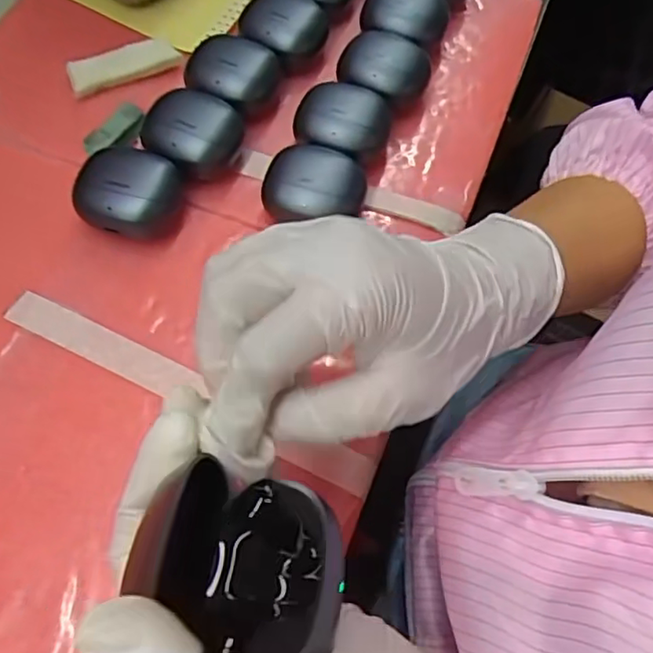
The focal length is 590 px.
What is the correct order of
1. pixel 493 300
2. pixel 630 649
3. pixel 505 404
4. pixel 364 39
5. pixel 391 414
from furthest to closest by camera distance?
pixel 364 39 → pixel 505 404 → pixel 493 300 → pixel 391 414 → pixel 630 649

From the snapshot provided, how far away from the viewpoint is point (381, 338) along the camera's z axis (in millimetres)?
192

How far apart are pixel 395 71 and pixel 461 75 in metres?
0.062

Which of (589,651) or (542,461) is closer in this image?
(589,651)

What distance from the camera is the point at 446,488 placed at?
0.236 meters

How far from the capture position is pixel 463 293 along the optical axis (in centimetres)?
20.9

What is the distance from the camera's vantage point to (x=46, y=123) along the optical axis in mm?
371

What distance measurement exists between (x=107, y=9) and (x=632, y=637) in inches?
18.05

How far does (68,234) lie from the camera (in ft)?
1.118

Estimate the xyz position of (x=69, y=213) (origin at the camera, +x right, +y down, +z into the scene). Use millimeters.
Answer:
(-150, -65, 346)

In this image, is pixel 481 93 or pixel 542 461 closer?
pixel 542 461

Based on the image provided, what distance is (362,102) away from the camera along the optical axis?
35.4cm

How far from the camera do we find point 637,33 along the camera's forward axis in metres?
1.169

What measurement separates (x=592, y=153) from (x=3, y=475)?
12.91 inches

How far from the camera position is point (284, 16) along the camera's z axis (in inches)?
14.95

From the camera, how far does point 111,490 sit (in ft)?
0.913

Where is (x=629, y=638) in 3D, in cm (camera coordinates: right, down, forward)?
(8.5, 8.7, 16.3)

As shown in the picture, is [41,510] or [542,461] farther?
[41,510]

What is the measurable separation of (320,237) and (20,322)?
198 mm

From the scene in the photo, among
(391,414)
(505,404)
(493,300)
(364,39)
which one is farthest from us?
(364,39)

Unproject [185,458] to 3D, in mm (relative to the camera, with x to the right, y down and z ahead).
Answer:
(-44, 41, 183)

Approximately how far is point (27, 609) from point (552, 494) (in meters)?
0.227

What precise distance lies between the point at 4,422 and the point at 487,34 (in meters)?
0.402
